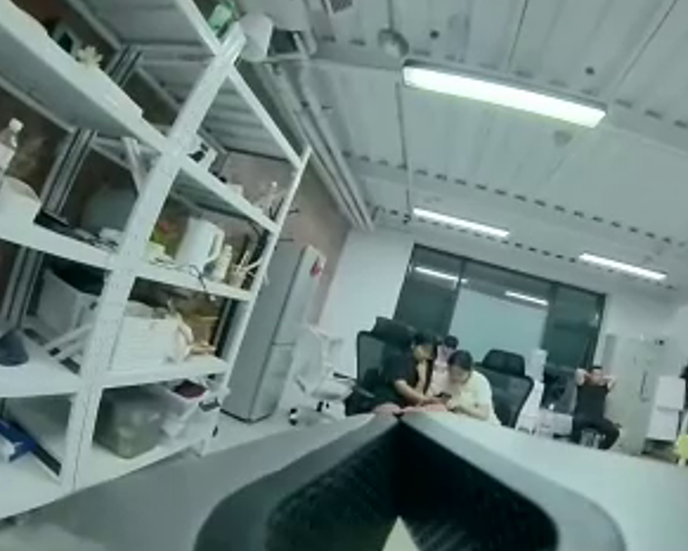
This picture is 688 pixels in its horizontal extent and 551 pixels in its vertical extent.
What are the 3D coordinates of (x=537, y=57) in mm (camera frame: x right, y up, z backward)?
(1188, 1342, -1761)

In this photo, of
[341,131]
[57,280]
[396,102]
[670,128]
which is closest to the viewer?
[57,280]

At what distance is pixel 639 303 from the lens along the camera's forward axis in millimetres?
4518

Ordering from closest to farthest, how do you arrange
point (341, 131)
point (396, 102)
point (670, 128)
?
1. point (670, 128)
2. point (396, 102)
3. point (341, 131)

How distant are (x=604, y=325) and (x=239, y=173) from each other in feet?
17.652

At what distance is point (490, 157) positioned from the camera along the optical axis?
3.111 m

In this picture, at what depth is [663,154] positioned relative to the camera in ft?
6.641

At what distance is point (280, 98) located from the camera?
2.578 metres

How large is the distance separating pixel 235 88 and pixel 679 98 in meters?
2.576

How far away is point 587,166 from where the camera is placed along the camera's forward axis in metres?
2.623

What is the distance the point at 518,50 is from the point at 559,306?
13.920 feet

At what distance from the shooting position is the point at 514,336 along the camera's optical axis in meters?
4.932

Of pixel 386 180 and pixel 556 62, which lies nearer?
pixel 556 62

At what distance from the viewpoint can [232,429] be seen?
8.160 feet

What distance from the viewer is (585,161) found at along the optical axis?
256.6 centimetres

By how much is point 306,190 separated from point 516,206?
241.8 centimetres

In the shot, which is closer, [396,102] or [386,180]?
[396,102]

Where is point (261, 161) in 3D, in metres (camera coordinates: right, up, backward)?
(-0.707, 0.937, -2.875)

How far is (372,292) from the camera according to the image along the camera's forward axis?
5416 mm

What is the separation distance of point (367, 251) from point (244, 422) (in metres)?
3.448

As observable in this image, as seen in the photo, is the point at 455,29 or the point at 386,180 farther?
the point at 386,180

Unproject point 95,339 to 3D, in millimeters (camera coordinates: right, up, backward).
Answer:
(-813, -222, -1071)

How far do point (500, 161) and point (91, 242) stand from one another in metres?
3.277
